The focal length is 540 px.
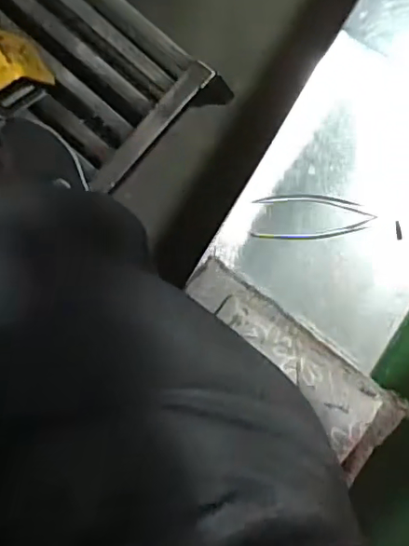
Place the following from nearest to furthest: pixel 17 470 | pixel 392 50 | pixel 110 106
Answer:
pixel 392 50
pixel 17 470
pixel 110 106

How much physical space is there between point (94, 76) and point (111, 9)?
12.9 centimetres

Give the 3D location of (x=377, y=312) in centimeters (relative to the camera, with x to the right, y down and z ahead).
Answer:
(18.8, 4.3, 56.5)

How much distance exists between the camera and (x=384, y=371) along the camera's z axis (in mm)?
598

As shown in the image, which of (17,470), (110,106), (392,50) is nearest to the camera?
(392,50)

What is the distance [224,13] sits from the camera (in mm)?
1408

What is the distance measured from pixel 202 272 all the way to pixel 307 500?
0.237 m

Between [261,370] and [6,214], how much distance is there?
792mm

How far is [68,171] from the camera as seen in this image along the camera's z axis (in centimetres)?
107.1

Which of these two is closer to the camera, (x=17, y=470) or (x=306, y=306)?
(x=306, y=306)

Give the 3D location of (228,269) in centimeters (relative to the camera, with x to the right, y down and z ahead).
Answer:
(2.8, -0.5, 56.3)

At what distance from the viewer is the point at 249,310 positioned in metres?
0.551

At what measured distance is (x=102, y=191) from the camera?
3.400 ft

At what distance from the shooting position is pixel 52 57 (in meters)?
1.075

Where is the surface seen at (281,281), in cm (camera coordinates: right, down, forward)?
(8.5, 0.9, 57.8)

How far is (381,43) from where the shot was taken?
1.705 feet

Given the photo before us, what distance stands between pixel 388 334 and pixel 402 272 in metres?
0.068

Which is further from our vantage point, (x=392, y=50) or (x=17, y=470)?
(x=17, y=470)

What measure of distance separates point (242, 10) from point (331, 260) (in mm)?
1077

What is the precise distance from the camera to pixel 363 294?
56.8 centimetres

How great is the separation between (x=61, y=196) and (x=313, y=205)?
522mm

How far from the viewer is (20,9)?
3.450 feet

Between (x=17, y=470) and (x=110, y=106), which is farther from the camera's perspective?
(x=110, y=106)
